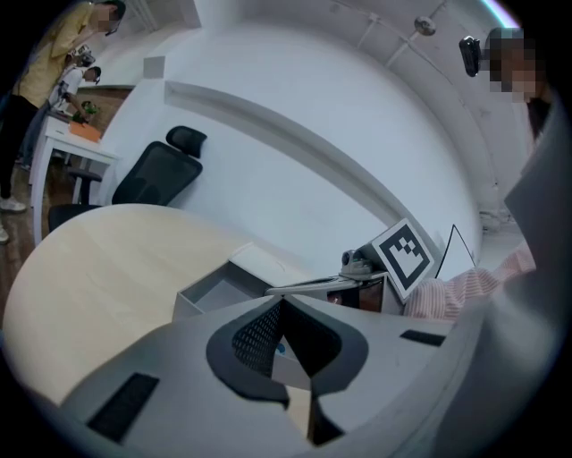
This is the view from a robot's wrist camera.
So how far away from us is the spot at pixel <315, 200> in this picture? In cm, please.
Answer:
91 centimetres from the camera.
So how far away from us is the spot at pixel <306, 289> in this picture? In cm, please.
Answer:
12 centimetres from the camera.
So how far away from us is the spot at pixel <249, 165> in this picture? In cm, please.
Answer:
85 centimetres from the camera.
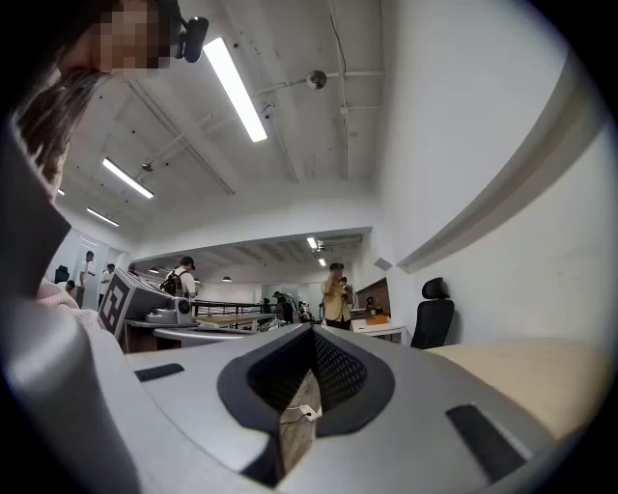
So how far away from us is the spot at pixel <365, 226> in this picture? In cm, please.
Answer:
224 centimetres from the camera.
So how far away from us is the spot at pixel <400, 287> in this picture? In cm, please.
Answer:
174 centimetres from the camera.
So how far away from us is the spot at pixel <238, 150> in this picture? In cm, please.
Answer:
217 centimetres from the camera.
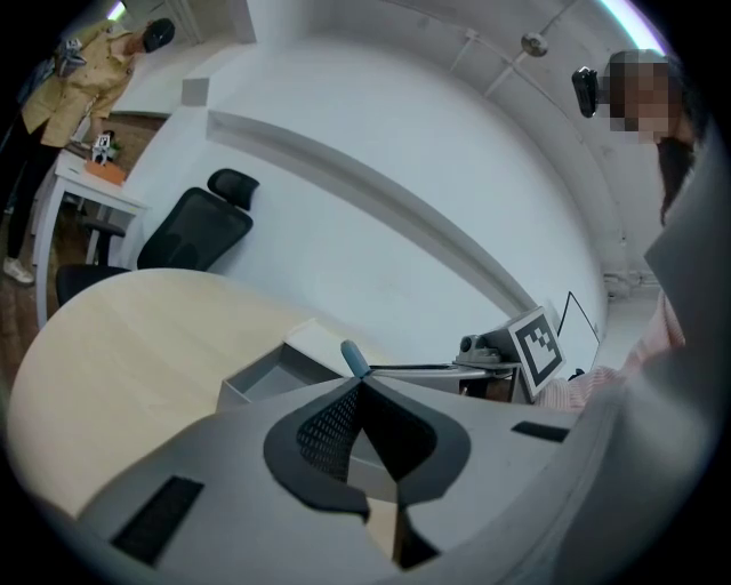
So how far away from us is the spot at pixel <218, 286> in this picture? In cm, please.
Answer:
43 centimetres from the camera.
So how far away from us is the spot at pixel <425, 200> in this picture? In cm, please.
Answer:
79 centimetres from the camera.
So how far away from us is the spot at pixel <497, 227> in this picture? In cm, please.
Answer:
86 centimetres from the camera.
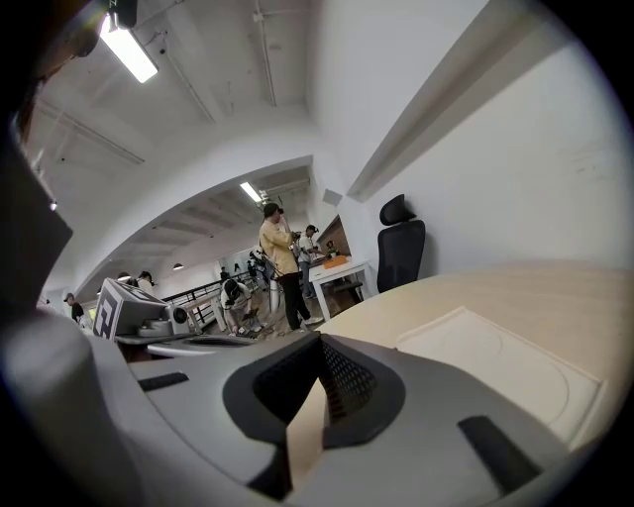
So how far away from us is the spot at pixel <383, 190> in this picture? In cm, please.
Answer:
116 centimetres from the camera.
So how far away from us is the spot at pixel <435, 308> in this picture? In cm, please.
Answer:
36 centimetres from the camera.
So how far away from us is the spot at pixel <420, 195> in this picture? In cm, please.
Answer:
79 centimetres from the camera.
